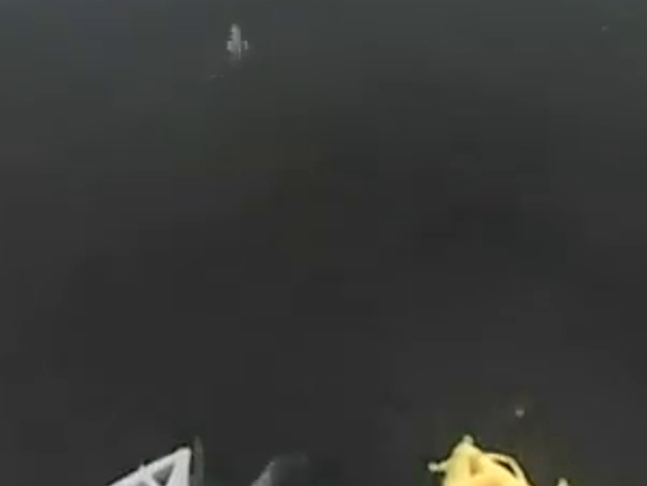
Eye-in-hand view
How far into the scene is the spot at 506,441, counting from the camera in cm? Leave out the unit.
31.3
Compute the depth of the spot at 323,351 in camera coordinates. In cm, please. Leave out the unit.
33.2
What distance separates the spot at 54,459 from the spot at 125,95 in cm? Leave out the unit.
17.0
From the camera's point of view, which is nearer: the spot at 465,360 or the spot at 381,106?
spot at 465,360
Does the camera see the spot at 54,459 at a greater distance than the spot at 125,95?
No.
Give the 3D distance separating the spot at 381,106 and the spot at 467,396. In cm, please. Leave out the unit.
14.2
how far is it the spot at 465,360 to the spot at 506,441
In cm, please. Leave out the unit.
3.1
